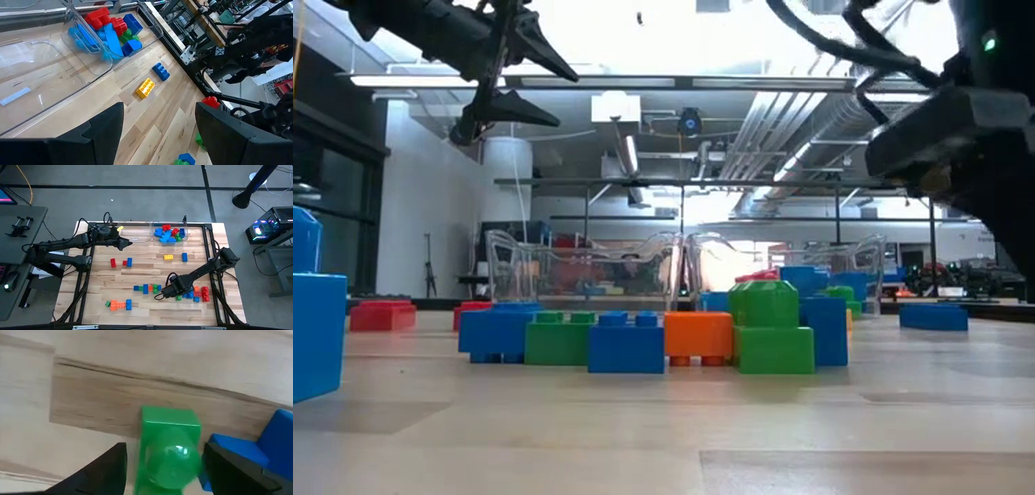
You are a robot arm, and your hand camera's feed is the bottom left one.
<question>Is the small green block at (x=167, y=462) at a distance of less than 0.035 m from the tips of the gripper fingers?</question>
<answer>yes</answer>
